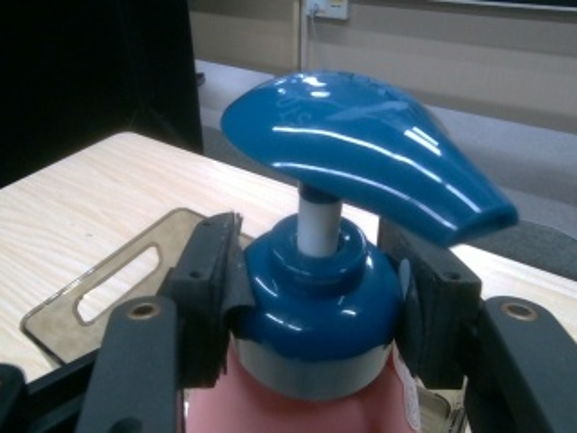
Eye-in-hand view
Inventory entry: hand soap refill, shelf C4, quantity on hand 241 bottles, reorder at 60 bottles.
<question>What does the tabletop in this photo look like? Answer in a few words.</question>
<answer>Light wood grain</answer>
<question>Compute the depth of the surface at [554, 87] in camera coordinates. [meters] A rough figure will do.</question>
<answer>1.3 m.</answer>
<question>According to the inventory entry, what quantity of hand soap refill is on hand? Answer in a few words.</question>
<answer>241 bottles</answer>
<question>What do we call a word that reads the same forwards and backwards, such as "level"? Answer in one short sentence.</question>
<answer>Such a word is called a palindrome.</answer>
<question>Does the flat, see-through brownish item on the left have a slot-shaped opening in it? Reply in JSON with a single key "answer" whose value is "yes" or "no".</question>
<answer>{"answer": "yes"}</answer>
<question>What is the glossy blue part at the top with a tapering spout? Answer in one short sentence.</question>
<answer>It is the pump head of a dispenser bottle.</answer>
